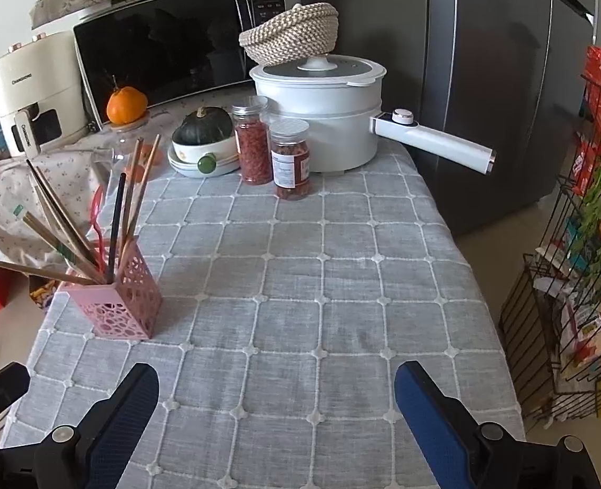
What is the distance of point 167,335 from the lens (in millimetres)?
336

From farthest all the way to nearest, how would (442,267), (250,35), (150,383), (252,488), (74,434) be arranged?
(250,35), (442,267), (252,488), (150,383), (74,434)

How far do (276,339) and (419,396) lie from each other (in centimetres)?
25.8

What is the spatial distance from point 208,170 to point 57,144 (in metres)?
0.433

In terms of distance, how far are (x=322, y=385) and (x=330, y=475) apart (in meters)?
0.089

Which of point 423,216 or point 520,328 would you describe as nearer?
point 423,216

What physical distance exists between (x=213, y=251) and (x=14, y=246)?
607 millimetres

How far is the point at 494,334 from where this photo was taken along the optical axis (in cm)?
31.7

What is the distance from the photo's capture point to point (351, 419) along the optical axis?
0.856 ft

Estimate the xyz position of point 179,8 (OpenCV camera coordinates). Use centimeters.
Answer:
(-22.8, -48.3, 49.1)

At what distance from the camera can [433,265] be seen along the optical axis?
399 millimetres

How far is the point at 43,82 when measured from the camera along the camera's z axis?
47.9 cm

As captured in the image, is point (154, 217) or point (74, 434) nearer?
point (74, 434)

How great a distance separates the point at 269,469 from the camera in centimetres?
22.8

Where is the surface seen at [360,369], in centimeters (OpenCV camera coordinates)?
(6.1, 12.2, 30.1)

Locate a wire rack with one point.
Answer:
[557, 332]

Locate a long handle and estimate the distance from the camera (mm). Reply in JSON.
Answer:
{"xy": [441, 145], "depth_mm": 452}

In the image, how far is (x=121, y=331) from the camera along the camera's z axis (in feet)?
1.045

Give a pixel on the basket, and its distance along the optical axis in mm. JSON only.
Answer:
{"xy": [118, 302], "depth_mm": 284}

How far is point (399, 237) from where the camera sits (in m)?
0.440
